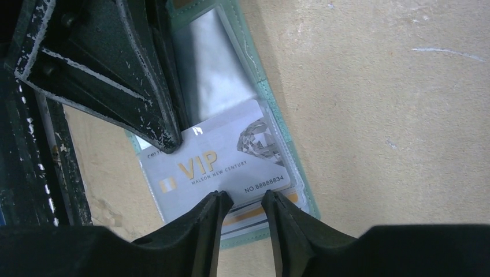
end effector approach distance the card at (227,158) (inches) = 1
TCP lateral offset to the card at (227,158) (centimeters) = left by 1
